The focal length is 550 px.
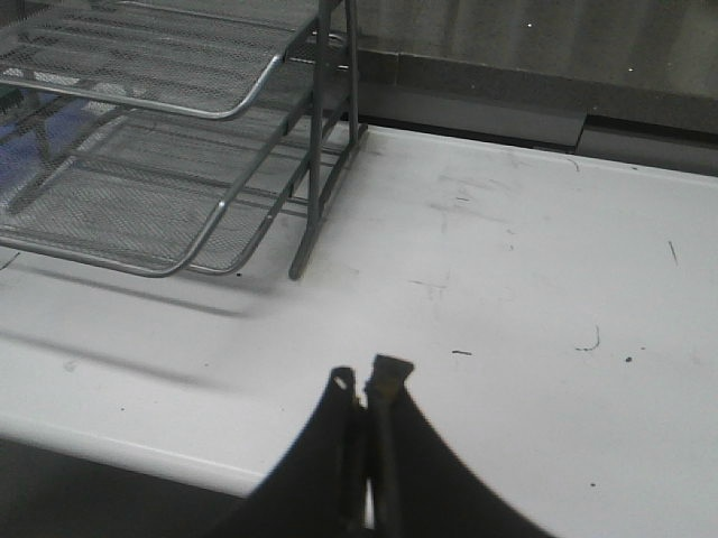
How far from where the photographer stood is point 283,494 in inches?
2.73

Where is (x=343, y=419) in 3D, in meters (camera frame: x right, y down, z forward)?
(-0.002, 0.026, 0.089)

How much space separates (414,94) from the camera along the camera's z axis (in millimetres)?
662

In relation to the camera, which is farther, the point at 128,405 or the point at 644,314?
the point at 644,314

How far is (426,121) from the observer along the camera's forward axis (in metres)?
0.68

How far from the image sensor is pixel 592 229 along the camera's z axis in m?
0.56

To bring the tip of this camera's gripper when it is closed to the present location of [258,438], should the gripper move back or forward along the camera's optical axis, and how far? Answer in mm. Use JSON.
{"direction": "forward", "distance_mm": 246}

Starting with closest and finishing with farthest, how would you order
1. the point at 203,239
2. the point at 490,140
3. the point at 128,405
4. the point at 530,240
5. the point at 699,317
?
the point at 203,239
the point at 128,405
the point at 699,317
the point at 530,240
the point at 490,140

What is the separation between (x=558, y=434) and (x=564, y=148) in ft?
1.31

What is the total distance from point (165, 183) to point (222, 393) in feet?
0.83

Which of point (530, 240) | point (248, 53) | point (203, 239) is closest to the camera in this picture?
point (203, 239)

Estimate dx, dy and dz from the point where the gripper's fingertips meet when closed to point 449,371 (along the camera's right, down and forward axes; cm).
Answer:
(6.7, 5.4, 29.7)

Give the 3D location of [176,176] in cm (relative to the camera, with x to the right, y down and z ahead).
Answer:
(-17.9, -8.0, 55.5)

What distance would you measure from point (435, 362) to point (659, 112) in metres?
0.40

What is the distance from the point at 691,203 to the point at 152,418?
0.58 metres

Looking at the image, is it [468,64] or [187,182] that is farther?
[468,64]

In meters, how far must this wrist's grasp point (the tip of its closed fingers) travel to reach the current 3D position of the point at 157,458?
0.28

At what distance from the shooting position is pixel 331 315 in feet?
1.48

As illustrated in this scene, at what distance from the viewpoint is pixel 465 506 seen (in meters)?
0.07

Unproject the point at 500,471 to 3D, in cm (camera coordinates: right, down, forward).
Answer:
(9.3, 13.8, 35.5)

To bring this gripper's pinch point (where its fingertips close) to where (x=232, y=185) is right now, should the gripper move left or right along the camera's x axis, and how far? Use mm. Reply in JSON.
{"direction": "left", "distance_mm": 87}

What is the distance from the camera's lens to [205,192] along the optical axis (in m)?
0.54

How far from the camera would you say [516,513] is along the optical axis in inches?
2.57

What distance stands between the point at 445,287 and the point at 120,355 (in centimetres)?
26.6

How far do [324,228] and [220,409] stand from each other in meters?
0.22

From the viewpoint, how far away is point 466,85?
0.63 meters

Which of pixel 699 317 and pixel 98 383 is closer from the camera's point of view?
pixel 98 383
